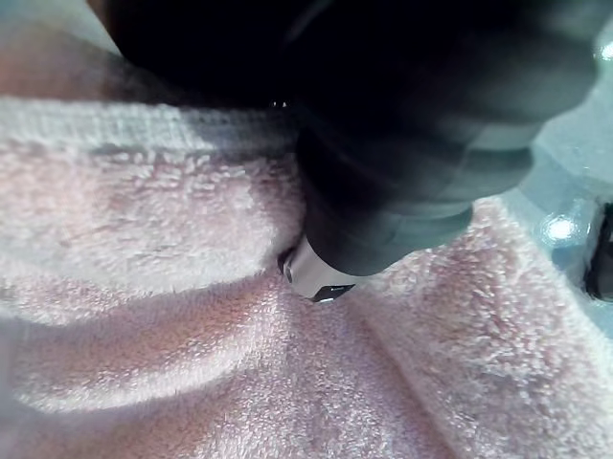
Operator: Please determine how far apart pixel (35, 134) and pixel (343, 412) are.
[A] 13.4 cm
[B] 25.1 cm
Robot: [A]
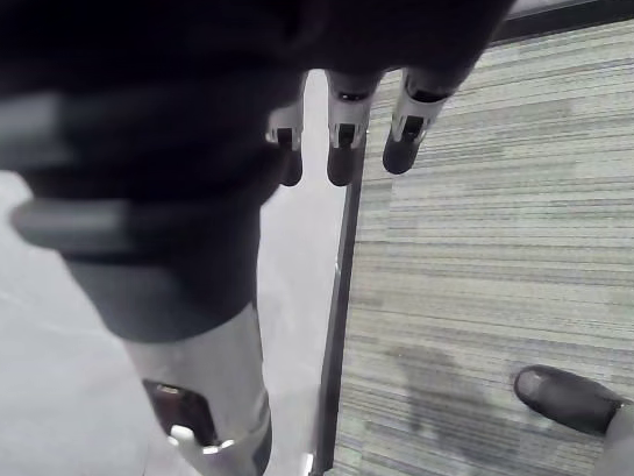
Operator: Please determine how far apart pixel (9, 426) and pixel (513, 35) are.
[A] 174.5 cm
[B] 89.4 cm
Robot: [B]
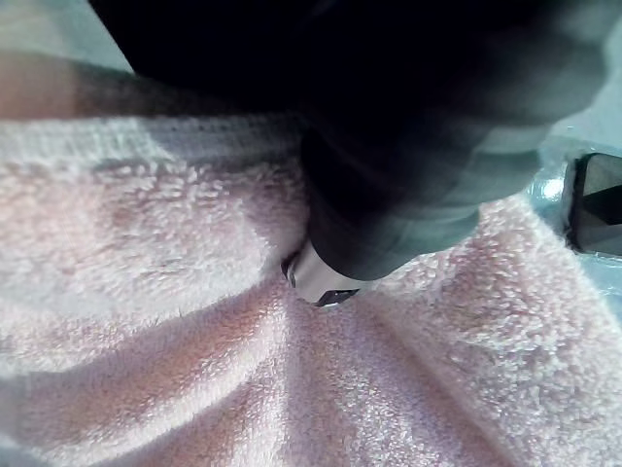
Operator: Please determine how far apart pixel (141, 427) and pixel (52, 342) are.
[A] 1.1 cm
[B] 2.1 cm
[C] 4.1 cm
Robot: [C]
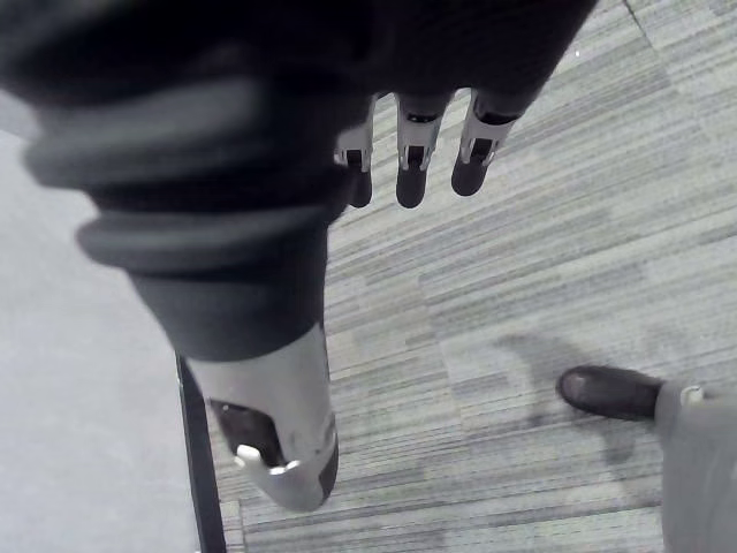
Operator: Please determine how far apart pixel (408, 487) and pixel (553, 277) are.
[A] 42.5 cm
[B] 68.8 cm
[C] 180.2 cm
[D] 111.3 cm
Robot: [A]
